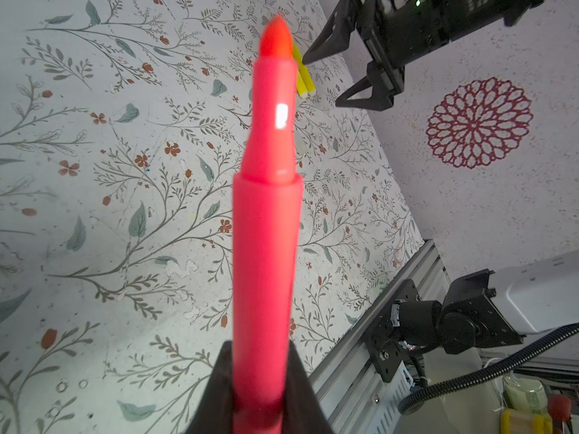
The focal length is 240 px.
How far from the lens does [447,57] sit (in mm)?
579

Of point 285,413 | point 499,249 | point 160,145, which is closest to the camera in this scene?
point 285,413

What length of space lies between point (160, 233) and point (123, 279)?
4.7cm

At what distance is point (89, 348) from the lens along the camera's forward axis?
0.159 m

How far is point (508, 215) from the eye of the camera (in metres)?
0.576

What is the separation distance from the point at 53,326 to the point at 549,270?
0.469 m

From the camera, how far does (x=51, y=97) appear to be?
18.2cm

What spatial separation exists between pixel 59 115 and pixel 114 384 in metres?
0.208

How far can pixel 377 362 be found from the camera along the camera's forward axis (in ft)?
1.196

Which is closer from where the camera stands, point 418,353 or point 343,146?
point 418,353

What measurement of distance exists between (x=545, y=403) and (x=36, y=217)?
0.987 metres

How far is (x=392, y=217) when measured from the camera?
0.563 metres

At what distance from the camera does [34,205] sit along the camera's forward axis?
15.7 cm

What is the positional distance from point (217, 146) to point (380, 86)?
0.744 ft

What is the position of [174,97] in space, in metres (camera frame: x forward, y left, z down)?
(0.267, 0.134, -0.130)

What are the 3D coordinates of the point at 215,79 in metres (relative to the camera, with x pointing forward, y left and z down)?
(0.319, 0.103, -0.176)

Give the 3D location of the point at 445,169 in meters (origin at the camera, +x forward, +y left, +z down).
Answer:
(0.626, -0.362, -0.106)

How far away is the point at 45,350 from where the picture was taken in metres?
0.143

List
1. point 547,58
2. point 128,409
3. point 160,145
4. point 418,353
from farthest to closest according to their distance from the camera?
point 547,58 > point 418,353 > point 160,145 > point 128,409

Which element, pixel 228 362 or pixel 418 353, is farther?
pixel 418 353

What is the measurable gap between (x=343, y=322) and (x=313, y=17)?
646 mm

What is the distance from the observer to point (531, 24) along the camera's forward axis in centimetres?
49.7

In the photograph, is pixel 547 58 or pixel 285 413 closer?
pixel 285 413
